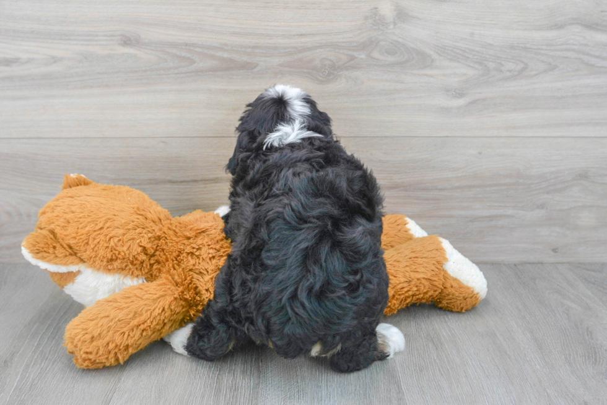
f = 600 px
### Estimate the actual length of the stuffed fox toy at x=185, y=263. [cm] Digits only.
51.3

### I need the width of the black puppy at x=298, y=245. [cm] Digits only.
14.5

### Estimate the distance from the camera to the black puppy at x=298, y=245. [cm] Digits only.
57.0

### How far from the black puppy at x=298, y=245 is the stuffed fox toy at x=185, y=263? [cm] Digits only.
15.5

